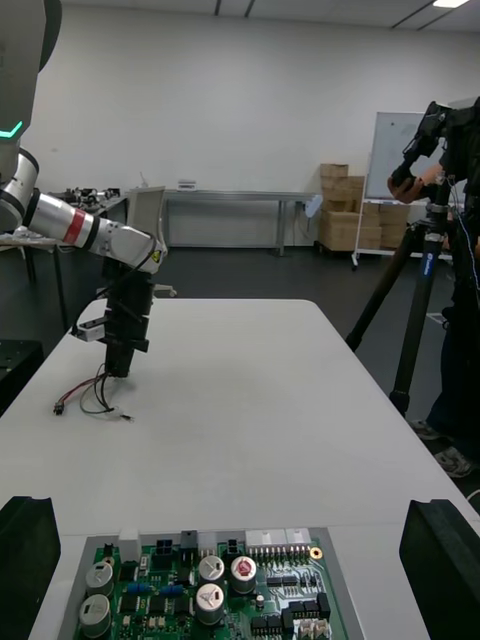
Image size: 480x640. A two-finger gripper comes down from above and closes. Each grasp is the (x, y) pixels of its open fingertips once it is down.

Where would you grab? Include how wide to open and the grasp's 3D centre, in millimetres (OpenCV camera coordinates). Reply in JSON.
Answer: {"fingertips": [[106, 551], [155, 549]], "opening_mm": 36, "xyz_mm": [-76, 170, 288]}

